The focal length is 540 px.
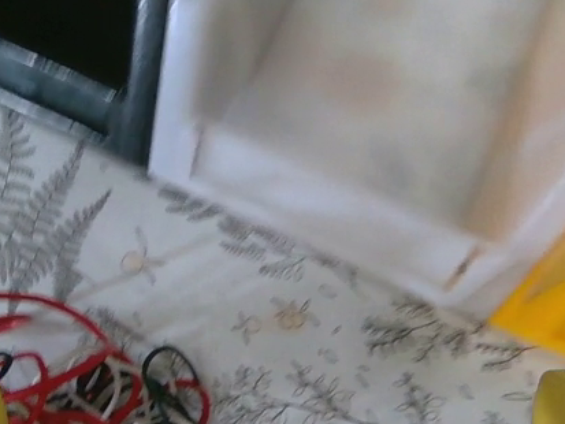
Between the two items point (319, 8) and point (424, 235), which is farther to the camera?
point (319, 8)

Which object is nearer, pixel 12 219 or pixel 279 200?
pixel 279 200

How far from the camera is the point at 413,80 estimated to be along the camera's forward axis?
22.1 centimetres

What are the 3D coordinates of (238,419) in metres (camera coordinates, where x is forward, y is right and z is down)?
(0.194, -0.016, 0.075)

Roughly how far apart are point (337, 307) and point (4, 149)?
149 mm

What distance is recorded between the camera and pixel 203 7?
140 mm

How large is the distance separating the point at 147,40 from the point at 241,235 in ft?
0.28

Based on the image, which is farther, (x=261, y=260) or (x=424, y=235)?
(x=261, y=260)

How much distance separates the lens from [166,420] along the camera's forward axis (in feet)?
0.58

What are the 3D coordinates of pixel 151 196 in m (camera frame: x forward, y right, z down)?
(0.211, -0.052, -0.006)

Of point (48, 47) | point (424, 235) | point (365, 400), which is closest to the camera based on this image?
point (424, 235)

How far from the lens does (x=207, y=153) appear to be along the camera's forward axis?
17.0 centimetres

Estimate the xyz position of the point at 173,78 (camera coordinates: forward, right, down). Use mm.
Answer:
(154, -32, -39)

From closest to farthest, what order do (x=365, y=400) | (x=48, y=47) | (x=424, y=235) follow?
1. (x=424, y=235)
2. (x=365, y=400)
3. (x=48, y=47)

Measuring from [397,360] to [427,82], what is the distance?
11.1cm

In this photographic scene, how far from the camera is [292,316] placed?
0.20 meters

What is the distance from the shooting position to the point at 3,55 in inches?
6.76

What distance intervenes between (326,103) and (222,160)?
0.07 metres

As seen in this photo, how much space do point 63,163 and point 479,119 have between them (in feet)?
0.56

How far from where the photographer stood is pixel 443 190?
211 millimetres

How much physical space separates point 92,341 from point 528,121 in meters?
0.18

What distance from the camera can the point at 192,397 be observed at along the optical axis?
0.642ft

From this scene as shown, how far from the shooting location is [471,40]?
0.734 ft
